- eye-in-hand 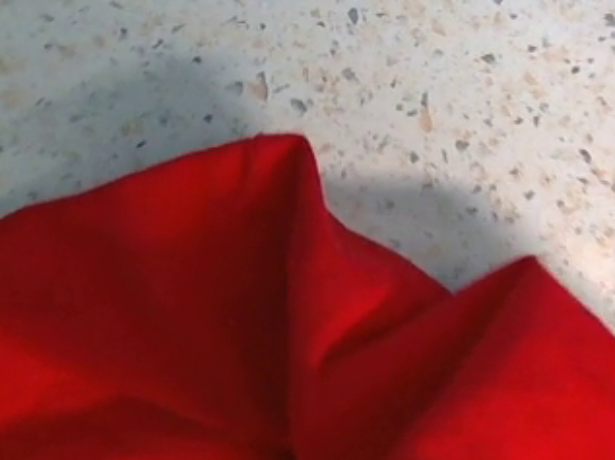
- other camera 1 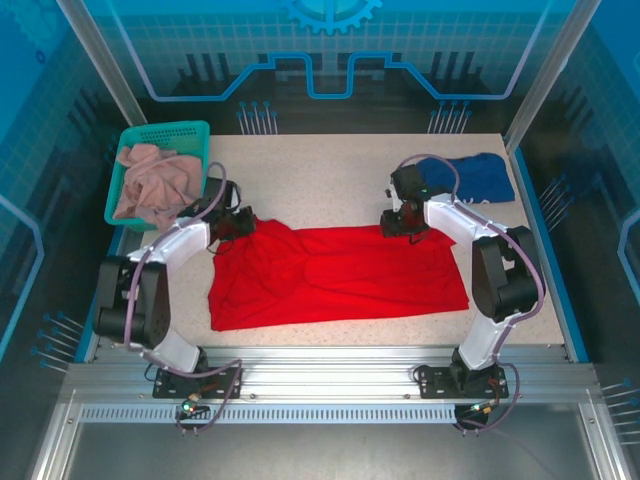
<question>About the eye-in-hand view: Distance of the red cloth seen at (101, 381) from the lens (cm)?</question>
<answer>15.1 centimeters</answer>
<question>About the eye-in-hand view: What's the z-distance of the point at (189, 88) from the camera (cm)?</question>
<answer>16.7 centimeters</answer>
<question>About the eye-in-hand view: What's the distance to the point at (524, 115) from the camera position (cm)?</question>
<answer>19.1 centimeters</answer>
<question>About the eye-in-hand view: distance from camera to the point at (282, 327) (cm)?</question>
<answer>16.4 centimeters</answer>
